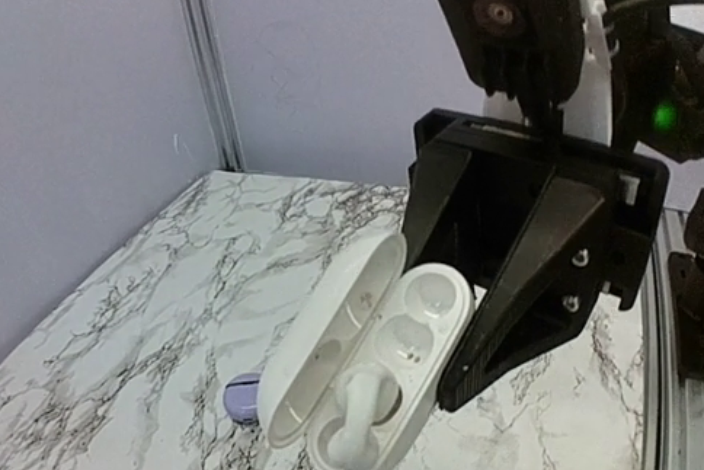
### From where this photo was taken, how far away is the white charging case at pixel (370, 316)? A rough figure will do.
Looks like 5 inches.

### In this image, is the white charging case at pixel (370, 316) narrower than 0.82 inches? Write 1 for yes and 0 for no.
0

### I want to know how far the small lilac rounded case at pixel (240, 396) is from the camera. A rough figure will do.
Its depth is about 17 inches.

